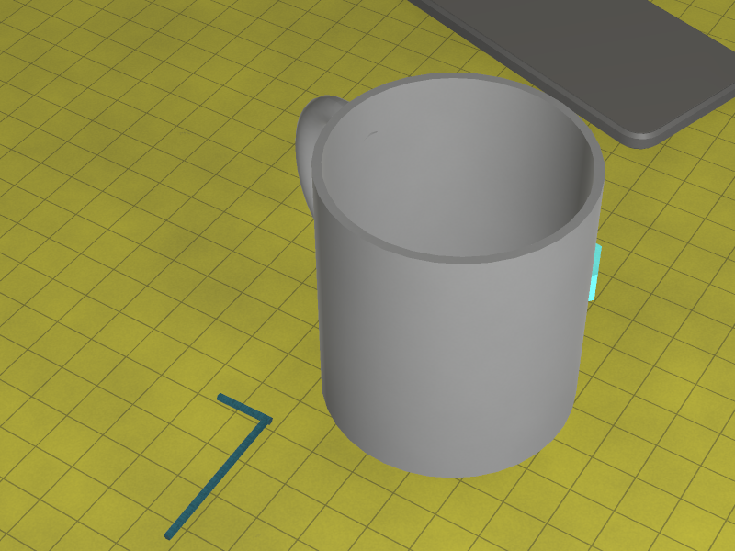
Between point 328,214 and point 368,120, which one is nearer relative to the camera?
point 328,214

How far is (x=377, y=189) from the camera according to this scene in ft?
1.70

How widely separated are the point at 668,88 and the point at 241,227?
18.9 centimetres

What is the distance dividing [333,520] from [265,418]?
0.05 meters

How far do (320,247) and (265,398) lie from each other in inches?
3.12

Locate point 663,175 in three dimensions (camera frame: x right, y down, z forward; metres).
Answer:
(0.118, -0.040, 0.610)

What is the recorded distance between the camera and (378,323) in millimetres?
463

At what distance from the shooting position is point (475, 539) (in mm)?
487

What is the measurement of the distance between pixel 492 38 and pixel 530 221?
0.16 m

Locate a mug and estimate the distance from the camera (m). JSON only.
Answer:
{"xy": [450, 323], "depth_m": 0.452}

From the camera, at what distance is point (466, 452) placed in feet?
1.62

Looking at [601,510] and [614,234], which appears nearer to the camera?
[601,510]

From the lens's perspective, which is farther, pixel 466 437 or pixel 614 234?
pixel 614 234

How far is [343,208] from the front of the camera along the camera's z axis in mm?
508

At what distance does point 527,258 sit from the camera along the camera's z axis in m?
0.44

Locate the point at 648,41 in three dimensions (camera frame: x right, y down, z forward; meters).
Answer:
(0.121, -0.101, 0.659)

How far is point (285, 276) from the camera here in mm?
571

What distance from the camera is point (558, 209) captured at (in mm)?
509
